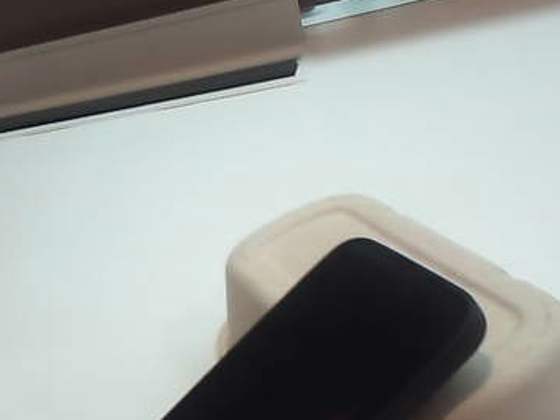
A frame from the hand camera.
Query: how far the cream container at (x=533, y=398) from the phone at (x=297, y=398)
I need it in mm.
Result: Measured point to point, the cream container at (x=533, y=398) and the phone at (x=297, y=398) are 74mm apart.
Query: how far pixel (x=5, y=174) from pixel (x=89, y=417)
I need it in mm.
Result: Measured point to point, pixel (x=5, y=174) and pixel (x=89, y=417) are 362mm apart.
Query: how far pixel (x=185, y=253) from pixel (x=60, y=180)
I need it in mm.
Result: Measured point to point, pixel (x=185, y=253) and pixel (x=60, y=180) are 201mm apart.
Query: how far pixel (x=283, y=176) from pixel (x=97, y=210)
I need it in mm.
Result: Measured point to point, pixel (x=283, y=176) and pixel (x=97, y=210) are 140mm apart.
Query: Can you tell me whether pixel (x=89, y=417) or the phone at (x=297, y=398) is closer to the camera?
Result: Of the phone at (x=297, y=398) and pixel (x=89, y=417), the one nearer the lens is the phone at (x=297, y=398).
Query: Depth to the cream container at (x=533, y=398), please. I need it in mm.
Result: In this image, the depth of the cream container at (x=533, y=398) is roughly 224mm.
